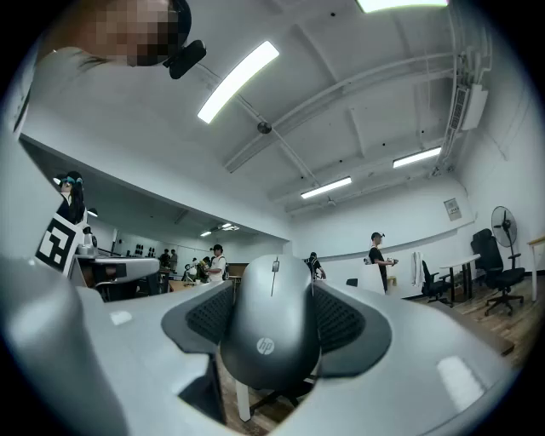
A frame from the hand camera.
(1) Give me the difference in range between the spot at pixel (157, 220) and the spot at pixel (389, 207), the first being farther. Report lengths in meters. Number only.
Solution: 1.85
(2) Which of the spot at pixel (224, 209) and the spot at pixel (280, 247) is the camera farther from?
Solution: spot at pixel (280, 247)
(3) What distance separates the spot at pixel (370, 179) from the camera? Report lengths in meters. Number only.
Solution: 3.17
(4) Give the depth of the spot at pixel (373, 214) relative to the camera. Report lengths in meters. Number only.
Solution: 3.27
